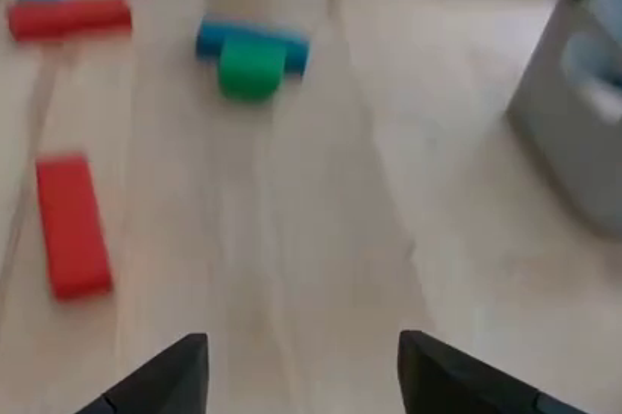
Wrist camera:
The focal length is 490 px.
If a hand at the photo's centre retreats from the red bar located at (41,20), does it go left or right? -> Right
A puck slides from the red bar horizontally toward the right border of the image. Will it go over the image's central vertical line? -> Yes
